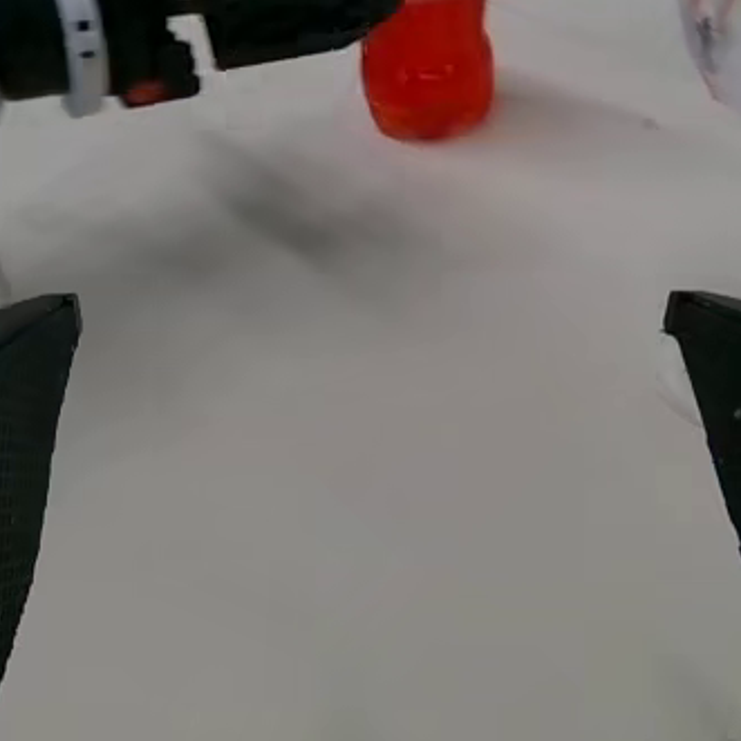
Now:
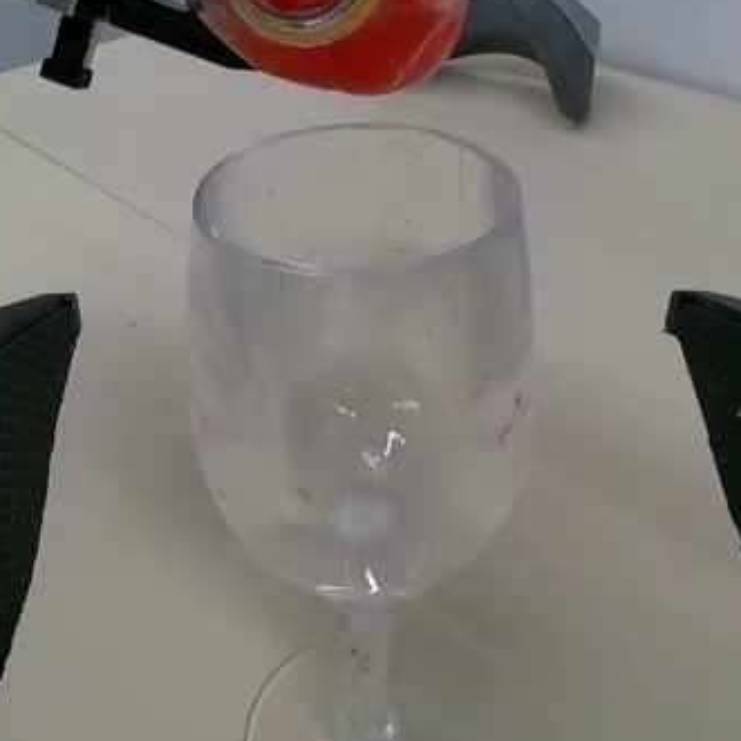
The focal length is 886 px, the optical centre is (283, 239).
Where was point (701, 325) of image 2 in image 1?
on the gripper
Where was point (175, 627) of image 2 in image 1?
[567, 284]
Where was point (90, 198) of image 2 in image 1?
out of view
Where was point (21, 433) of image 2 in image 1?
on the gripper
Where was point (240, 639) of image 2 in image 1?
[634, 294]
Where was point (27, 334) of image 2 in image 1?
on the gripper
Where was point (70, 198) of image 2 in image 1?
out of view
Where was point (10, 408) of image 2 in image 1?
on the gripper
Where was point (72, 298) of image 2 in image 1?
on the gripper
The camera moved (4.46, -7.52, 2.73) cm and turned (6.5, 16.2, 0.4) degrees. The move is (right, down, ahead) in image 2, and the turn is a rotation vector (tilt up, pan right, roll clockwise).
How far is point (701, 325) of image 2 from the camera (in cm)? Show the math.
Same point in image 1: it moves with the camera, so can't triangulate
Depth by eye ≈ 9.6 cm
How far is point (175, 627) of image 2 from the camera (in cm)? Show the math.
Same point in image 1: (567, 284)
Lens distortion: small
Corrected for the turn = (567, 284) rotated by (-6.5, -16.2, -0.4) degrees = (309, 381)
Shift in y = 381 - 627 = -246 px
Pixels from centre = 381 - 239 = 142 px
Depth = (focal length * move down - pixels from centre * move ahead) / shift = (886 * (-7.52) - 142 * 2.73) / (-246) = (-6662.72 - 387.66) / (-246) = -7050.38 / (-246) = 28.7 cm
